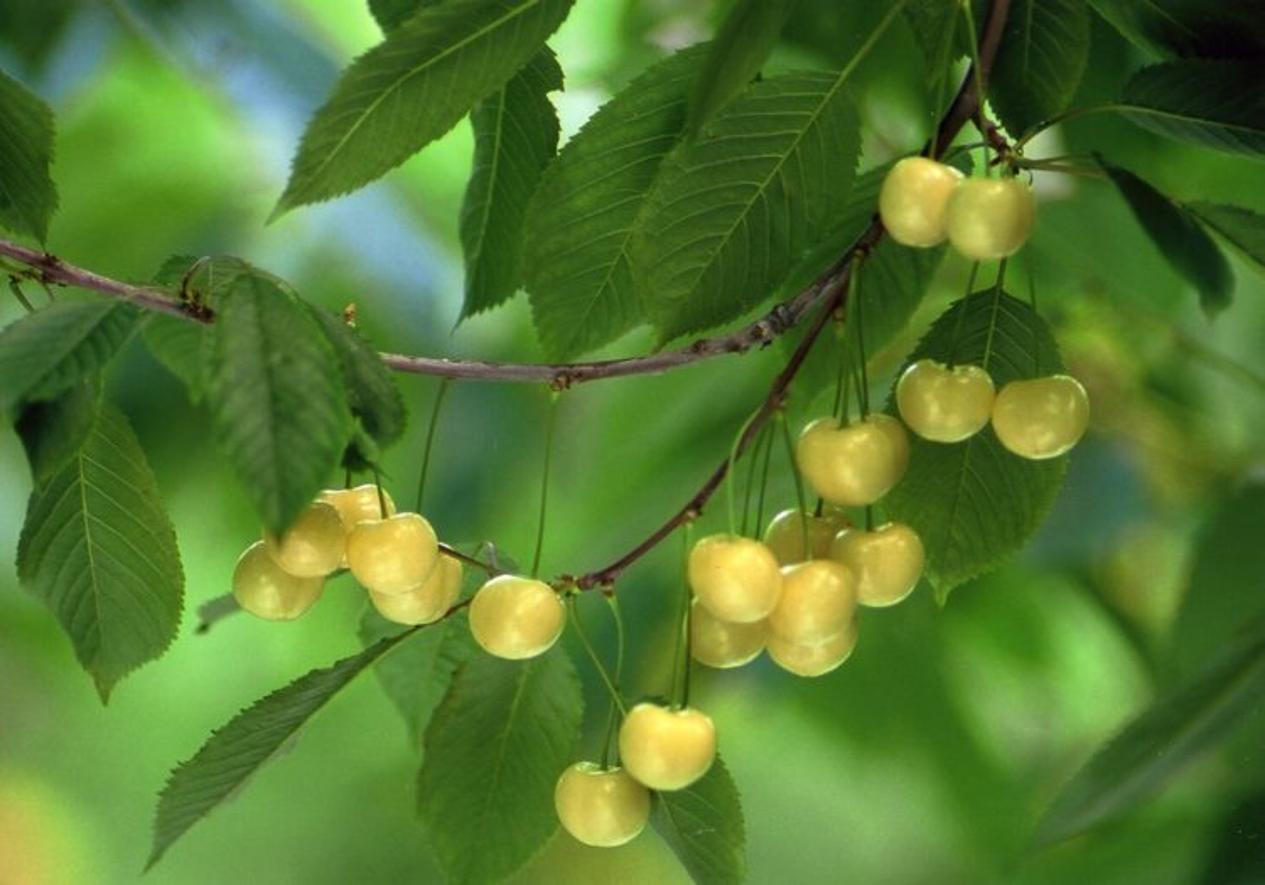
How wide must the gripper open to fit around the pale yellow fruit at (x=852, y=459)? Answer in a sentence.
From the image, the width of the pale yellow fruit at (x=852, y=459) is estimated at 2.2 centimetres.
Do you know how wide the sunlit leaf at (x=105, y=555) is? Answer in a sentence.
The real width of the sunlit leaf at (x=105, y=555) is roughly 3.3 centimetres.
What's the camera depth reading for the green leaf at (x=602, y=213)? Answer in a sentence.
From the lens, the green leaf at (x=602, y=213) is about 54.6 centimetres away.
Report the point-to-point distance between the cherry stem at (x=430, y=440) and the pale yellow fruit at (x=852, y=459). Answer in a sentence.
The 3D distance between the cherry stem at (x=430, y=440) and the pale yellow fruit at (x=852, y=459) comes to 8.7 centimetres.
